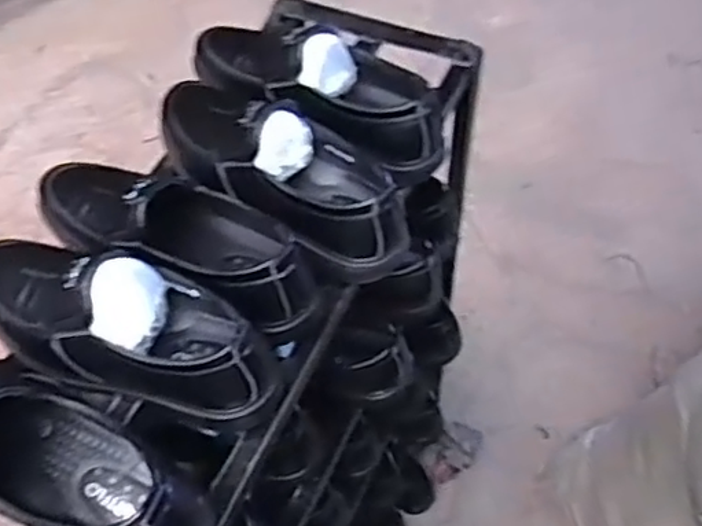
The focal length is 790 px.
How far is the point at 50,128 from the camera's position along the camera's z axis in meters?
2.380

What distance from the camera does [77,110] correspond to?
2.439 m

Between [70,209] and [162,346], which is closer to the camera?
[162,346]

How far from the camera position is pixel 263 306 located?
23.71 inches

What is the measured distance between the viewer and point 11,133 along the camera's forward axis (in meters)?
2.383

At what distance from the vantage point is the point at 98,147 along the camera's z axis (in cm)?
225.7

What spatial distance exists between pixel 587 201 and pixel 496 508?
3.048 ft

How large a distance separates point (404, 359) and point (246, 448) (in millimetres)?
266

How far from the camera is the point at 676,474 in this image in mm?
1265

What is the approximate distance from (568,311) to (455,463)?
602mm

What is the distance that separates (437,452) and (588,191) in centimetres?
87.5

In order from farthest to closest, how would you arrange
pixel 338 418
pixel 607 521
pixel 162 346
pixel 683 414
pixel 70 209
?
pixel 607 521
pixel 683 414
pixel 338 418
pixel 70 209
pixel 162 346

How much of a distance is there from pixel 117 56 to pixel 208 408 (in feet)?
7.640

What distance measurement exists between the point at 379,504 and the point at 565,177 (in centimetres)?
119.5

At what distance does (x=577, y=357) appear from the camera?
6.567ft

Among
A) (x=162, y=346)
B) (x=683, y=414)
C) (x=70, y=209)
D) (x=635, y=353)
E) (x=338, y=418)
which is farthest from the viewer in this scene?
(x=635, y=353)

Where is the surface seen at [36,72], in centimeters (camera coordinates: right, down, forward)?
(-101.5, -61.5, 258.9)

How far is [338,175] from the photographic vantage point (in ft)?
2.240

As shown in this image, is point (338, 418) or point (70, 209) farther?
point (338, 418)

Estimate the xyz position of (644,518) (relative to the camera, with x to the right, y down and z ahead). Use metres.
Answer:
(0.508, 0.441, 1.340)

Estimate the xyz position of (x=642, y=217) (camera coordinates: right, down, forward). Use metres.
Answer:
(0.754, -0.117, 2.041)

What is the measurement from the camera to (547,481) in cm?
168.6

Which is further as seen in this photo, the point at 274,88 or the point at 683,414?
the point at 683,414
